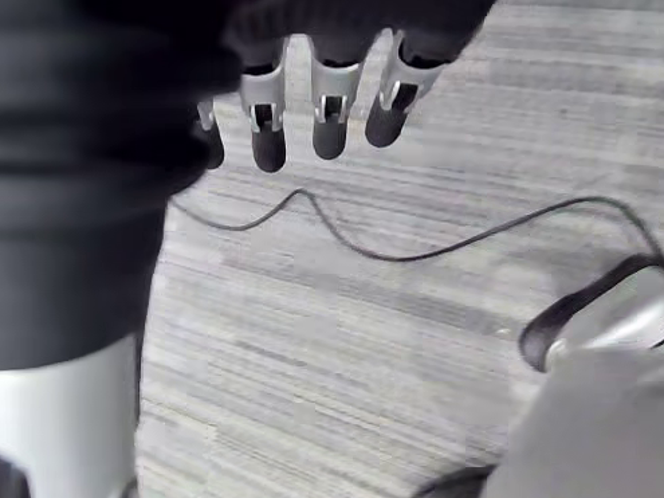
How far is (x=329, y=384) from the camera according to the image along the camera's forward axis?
56.8 centimetres

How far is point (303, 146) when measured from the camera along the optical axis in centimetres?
57.2

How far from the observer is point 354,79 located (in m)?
0.151

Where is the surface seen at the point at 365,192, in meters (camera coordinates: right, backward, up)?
(0.043, -0.553, 0.076)

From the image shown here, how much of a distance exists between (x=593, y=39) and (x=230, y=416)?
672 millimetres

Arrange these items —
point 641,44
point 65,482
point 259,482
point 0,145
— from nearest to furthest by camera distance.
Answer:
point 0,145 → point 65,482 → point 641,44 → point 259,482

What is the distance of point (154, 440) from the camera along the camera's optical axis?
63.7 centimetres

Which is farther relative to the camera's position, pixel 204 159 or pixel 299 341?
pixel 299 341

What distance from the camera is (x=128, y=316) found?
0.059m

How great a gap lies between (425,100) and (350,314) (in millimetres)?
293

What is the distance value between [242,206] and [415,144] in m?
0.255

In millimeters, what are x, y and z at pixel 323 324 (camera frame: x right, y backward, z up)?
(-13, -568, -103)

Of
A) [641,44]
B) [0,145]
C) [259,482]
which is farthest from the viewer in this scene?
[259,482]

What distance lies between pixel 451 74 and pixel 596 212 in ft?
0.759

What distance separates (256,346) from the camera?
1.943ft

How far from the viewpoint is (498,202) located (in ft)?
1.700

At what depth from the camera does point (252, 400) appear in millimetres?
595

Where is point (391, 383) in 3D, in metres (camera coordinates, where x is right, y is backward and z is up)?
(0.075, -0.549, -0.175)

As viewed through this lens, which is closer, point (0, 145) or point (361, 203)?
point (0, 145)

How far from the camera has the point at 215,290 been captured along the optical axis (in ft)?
1.987

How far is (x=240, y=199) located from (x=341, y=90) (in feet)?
1.522

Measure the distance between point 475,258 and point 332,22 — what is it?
1.582ft
